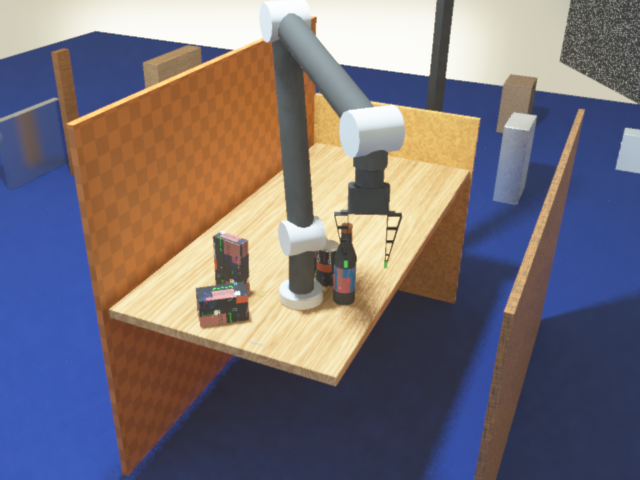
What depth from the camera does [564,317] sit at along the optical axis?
297.4cm

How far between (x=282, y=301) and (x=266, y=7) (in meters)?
0.76

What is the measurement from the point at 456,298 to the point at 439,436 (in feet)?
2.81

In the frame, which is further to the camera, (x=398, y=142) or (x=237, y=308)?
(x=237, y=308)

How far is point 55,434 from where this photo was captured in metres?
2.33

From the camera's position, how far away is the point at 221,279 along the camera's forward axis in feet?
6.44

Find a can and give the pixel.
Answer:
(326, 263)

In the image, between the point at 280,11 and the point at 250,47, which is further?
the point at 250,47

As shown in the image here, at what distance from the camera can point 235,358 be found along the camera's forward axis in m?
2.69

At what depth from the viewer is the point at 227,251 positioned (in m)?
1.90

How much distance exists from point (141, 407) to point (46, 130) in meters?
2.46

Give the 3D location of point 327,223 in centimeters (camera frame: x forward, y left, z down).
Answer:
(233.5, -2.5, -5.4)

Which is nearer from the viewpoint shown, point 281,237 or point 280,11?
point 280,11

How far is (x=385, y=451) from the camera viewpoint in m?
2.29

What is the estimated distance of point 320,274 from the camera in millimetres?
1978

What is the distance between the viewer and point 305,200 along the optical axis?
1.79 meters

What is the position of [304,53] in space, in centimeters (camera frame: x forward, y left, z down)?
(154.8, 3.4, -40.8)

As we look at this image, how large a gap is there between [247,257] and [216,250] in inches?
3.46

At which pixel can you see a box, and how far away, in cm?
[231,259], 190.8 cm
